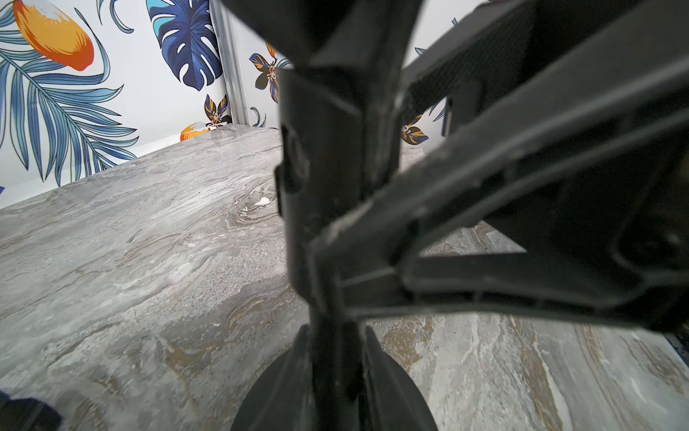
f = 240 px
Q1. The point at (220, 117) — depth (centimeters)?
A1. Depth: 67.3 centimeters.

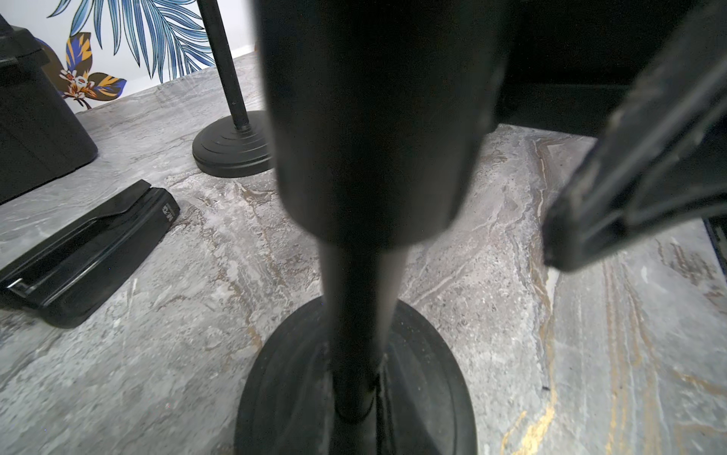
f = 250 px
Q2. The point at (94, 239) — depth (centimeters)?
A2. Depth: 17.4 centimeters.

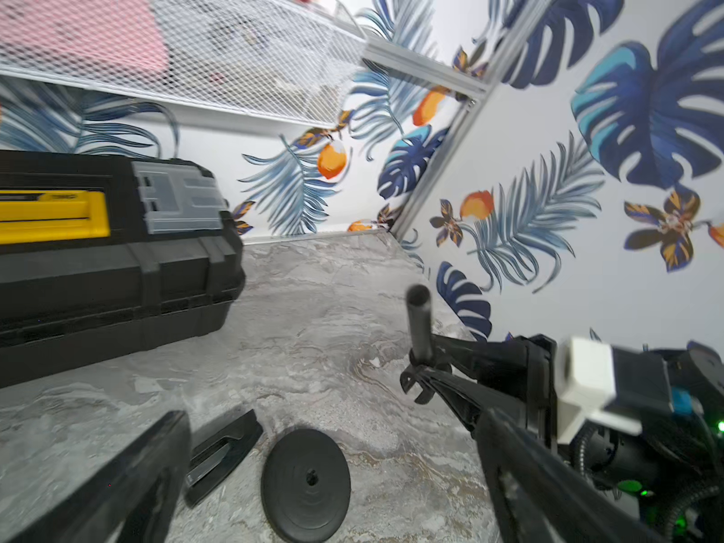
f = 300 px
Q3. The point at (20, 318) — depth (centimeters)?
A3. Depth: 24.7 centimeters.

